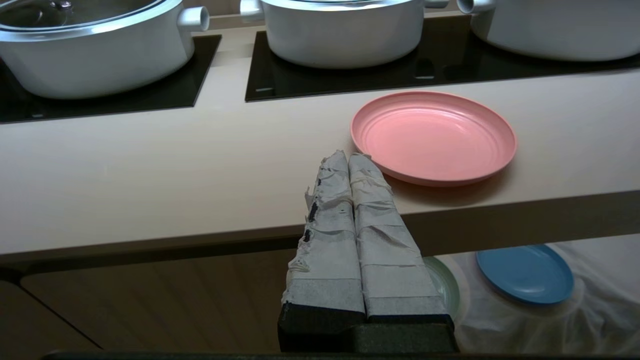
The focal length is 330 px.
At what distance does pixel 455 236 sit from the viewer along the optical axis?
366 mm

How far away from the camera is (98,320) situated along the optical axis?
0.397 m

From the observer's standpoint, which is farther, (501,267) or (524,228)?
(501,267)

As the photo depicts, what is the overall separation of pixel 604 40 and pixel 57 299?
867mm

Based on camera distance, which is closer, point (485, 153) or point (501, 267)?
point (485, 153)

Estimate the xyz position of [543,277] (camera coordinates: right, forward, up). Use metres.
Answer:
(0.490, 0.704, -0.203)

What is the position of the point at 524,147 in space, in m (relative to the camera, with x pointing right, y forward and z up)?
(0.257, 0.405, 0.047)

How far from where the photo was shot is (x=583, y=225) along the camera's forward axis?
1.273 ft

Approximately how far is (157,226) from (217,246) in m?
0.067

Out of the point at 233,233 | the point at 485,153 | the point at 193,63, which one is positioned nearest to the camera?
the point at 233,233

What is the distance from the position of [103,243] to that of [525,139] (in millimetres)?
508

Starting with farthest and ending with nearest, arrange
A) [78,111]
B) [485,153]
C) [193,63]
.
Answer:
[193,63] → [78,111] → [485,153]

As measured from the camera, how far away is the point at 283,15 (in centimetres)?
54.3

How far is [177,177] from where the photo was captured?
39.5cm

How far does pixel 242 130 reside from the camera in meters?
0.462

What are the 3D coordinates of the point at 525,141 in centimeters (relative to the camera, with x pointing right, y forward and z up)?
(26.6, 41.5, 5.7)

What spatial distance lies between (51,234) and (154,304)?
5.25 inches

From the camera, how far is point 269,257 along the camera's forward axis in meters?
0.352

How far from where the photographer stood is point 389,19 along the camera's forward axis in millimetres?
524

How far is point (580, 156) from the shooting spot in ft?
1.270

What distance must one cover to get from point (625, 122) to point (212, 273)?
570 mm

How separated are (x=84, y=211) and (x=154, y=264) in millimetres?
106

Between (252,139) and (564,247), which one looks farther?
(564,247)
